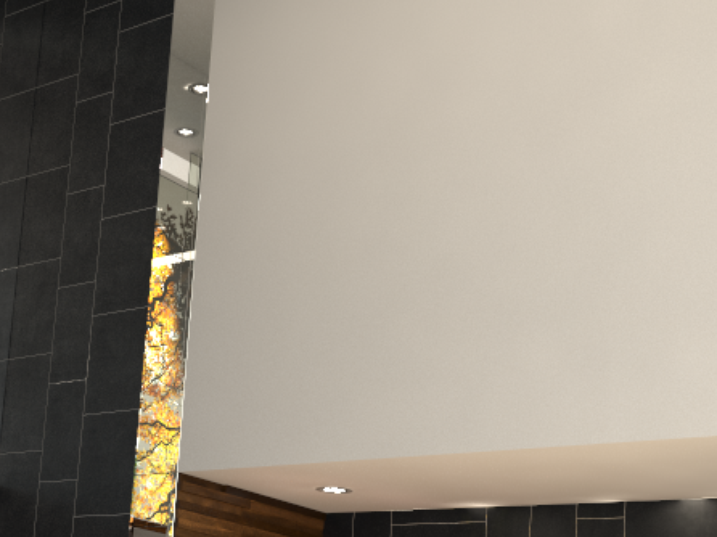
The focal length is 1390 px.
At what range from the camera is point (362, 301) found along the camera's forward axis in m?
6.57

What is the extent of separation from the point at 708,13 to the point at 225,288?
254 cm

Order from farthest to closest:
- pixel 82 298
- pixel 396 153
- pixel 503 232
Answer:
1. pixel 82 298
2. pixel 396 153
3. pixel 503 232

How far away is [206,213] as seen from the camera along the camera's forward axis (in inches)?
287

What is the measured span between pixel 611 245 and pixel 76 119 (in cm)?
348

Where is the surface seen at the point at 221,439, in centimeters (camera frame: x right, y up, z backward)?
(-67, -84, -679)

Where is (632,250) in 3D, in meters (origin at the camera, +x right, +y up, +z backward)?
(1.10, 0.06, -5.91)

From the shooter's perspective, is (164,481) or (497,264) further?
(164,481)

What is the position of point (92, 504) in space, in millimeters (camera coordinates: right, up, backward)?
(-1394, -1230, -7141)

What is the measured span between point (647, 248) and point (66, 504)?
3305 mm

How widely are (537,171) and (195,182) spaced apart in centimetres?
198

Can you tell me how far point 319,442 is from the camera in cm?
646

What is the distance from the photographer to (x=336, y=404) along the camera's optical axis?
21.2ft

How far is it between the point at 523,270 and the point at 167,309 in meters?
2.02

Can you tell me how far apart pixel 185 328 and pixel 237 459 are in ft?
2.67

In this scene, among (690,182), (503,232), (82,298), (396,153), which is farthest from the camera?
(82,298)

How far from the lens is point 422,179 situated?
6595 millimetres

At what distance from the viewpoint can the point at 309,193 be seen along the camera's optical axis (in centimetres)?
695

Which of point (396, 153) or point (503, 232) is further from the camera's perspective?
point (396, 153)

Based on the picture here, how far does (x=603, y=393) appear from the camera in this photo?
5773 mm

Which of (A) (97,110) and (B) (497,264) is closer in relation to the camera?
(B) (497,264)

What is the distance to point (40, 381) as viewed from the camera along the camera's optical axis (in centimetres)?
763

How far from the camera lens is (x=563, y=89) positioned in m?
6.33
